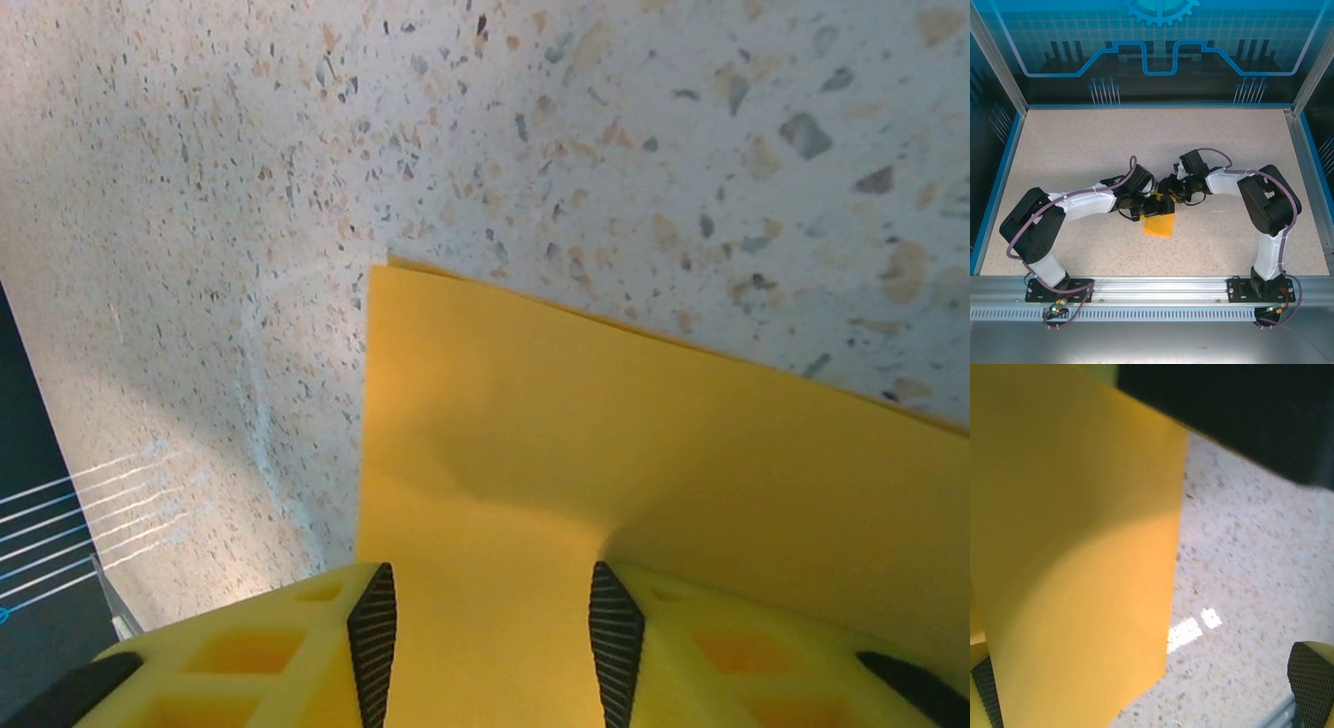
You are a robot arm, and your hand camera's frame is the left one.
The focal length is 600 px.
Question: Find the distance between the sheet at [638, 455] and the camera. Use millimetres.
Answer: 80 mm

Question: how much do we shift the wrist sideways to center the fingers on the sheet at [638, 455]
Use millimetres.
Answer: right by 19 mm

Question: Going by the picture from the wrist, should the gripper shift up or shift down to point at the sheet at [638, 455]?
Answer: up

